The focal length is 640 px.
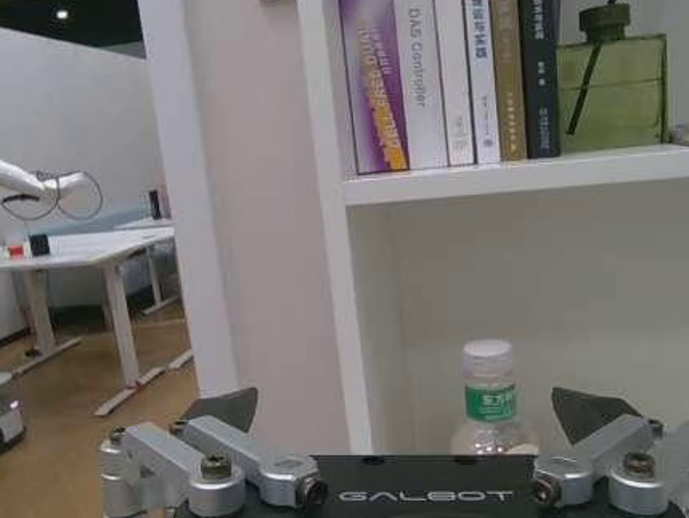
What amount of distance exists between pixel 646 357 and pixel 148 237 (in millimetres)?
3133

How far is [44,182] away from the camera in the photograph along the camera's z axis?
277.5 centimetres

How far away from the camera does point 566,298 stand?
2.219 ft

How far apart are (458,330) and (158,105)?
1.398ft

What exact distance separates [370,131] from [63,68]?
511.9 cm

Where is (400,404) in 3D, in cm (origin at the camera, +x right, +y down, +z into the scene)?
(6.0, 15.3, 66.2)

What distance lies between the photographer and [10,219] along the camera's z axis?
415.4cm

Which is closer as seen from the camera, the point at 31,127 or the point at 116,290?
the point at 116,290

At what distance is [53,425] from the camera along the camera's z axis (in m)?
2.860

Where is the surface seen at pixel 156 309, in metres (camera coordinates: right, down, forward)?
(-1.379, 0.374, 4.710)

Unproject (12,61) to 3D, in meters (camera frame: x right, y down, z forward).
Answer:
(-2.309, -1.369, 4.461)

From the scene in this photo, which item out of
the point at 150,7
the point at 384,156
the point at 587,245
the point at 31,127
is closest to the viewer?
the point at 384,156

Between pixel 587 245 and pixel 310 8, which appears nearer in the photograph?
pixel 310 8

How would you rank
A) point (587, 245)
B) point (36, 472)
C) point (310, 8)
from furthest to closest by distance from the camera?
point (36, 472) → point (587, 245) → point (310, 8)

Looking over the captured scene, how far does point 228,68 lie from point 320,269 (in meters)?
0.248

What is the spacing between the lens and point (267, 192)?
73.0 cm

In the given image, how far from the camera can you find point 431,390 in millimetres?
727

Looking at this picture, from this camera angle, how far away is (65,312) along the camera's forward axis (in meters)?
4.643

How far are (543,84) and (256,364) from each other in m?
0.482

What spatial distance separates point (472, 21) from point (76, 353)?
3907mm

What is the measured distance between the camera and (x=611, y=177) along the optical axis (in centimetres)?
41.9

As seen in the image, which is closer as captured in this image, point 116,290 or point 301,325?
point 301,325

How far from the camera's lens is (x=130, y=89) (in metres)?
5.677
